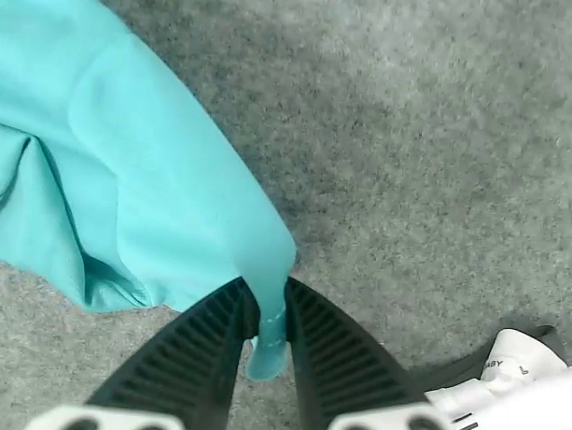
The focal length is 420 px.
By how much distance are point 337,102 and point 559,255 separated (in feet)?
0.521

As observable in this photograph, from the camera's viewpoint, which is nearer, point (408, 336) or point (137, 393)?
point (137, 393)

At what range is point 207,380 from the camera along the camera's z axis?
89 millimetres

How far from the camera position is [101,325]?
0.223 m

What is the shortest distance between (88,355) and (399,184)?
0.187 metres

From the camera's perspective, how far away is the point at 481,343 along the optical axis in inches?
9.79

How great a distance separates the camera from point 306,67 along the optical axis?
0.657ft

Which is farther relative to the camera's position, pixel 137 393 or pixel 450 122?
pixel 450 122

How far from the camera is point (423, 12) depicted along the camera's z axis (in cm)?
19.9

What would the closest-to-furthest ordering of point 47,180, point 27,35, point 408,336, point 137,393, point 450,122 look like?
1. point 137,393
2. point 27,35
3. point 47,180
4. point 450,122
5. point 408,336

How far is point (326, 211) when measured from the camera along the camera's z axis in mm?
219

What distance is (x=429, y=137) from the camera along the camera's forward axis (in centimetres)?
21.5

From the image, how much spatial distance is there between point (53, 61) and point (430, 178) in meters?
0.176

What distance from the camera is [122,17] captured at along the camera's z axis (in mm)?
188

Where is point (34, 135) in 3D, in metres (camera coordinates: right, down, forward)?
(-0.102, -0.032, 0.174)

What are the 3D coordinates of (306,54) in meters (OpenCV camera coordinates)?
(0.010, -0.075, 0.199)

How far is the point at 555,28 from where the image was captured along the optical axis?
8.16 inches

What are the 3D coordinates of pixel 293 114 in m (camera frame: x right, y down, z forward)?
(0.004, -0.049, 0.205)

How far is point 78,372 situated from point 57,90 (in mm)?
151

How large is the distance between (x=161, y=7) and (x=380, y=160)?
124 millimetres

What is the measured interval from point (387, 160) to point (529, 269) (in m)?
0.110

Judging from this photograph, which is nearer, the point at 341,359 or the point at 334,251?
the point at 341,359

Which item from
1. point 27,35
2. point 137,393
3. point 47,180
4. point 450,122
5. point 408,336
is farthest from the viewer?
point 408,336
